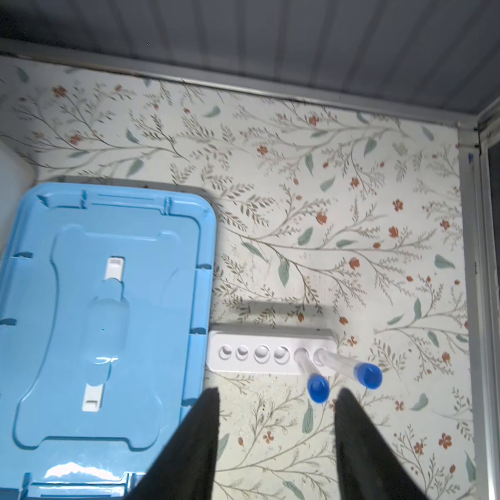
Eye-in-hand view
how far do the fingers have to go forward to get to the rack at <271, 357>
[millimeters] approximately 160 millimeters
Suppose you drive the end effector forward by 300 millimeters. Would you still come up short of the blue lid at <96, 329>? no
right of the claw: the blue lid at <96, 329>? no
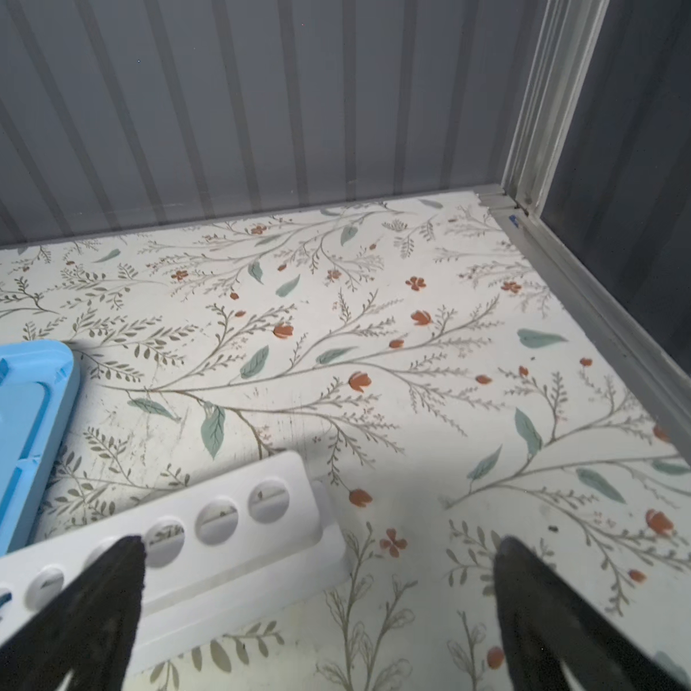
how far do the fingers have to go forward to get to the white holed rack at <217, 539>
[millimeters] approximately 43 millimeters
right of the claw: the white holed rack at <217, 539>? no
